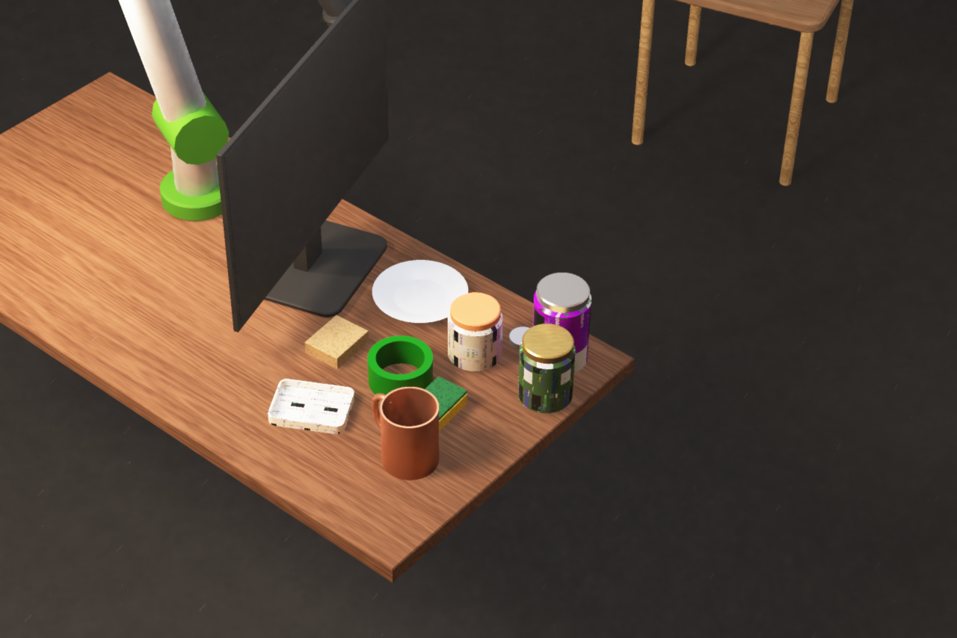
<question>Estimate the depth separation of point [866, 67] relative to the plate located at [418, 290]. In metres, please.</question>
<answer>1.81</answer>
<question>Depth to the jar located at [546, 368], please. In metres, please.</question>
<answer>2.85</answer>
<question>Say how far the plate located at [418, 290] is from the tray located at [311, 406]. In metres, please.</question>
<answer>0.32</answer>
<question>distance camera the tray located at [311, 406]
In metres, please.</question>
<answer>2.92</answer>
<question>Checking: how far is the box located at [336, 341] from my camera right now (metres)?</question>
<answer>3.00</answer>
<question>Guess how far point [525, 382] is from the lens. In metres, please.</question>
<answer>2.89</answer>
